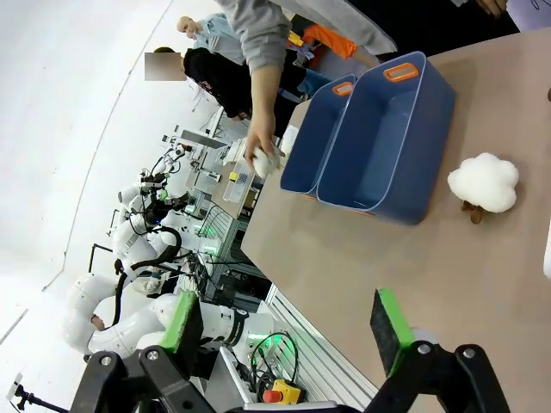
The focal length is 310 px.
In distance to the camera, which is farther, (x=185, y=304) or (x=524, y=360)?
(x=524, y=360)

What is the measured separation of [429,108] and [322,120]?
391mm

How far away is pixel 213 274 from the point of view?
6.730 feet

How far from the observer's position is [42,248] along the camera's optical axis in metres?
3.279

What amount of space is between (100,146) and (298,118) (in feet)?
10.439

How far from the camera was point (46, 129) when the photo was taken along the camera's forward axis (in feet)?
10.000

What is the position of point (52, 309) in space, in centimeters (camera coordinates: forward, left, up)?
(278.7, 255.6, -110.9)

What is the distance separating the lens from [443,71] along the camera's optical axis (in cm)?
48.2

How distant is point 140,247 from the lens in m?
1.025

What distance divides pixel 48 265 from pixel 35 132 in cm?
178.3

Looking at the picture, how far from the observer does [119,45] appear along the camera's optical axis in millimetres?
3118

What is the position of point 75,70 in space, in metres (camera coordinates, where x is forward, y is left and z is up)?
(3.007, 2.478, 1.732)

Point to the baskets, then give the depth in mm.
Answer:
(379, 146), 590 mm

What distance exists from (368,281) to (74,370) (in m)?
3.023

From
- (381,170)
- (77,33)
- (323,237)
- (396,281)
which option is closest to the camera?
(396,281)

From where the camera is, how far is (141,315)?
0.859 m

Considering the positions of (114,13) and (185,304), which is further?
(114,13)

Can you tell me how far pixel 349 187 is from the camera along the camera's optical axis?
594 millimetres
